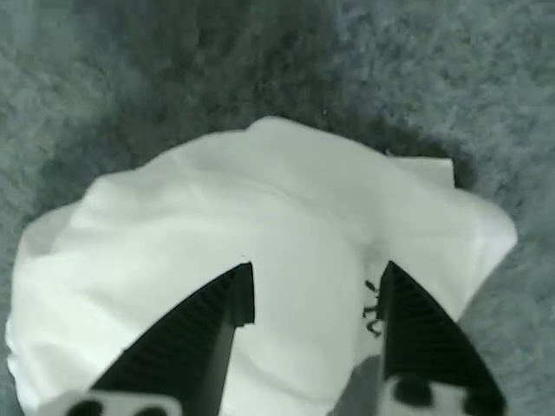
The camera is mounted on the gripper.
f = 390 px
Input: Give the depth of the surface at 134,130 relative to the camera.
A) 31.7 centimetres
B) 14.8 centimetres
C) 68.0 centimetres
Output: B
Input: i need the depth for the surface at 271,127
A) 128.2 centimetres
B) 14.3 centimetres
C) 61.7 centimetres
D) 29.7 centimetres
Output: B
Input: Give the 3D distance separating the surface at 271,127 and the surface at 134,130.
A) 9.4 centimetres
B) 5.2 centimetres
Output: B
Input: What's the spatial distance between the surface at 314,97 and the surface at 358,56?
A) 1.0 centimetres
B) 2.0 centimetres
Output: B
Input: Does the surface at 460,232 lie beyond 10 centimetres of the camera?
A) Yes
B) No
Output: A
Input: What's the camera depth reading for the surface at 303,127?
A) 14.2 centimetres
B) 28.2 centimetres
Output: A
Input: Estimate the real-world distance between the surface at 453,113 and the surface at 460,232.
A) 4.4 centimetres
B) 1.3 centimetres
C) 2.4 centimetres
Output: A
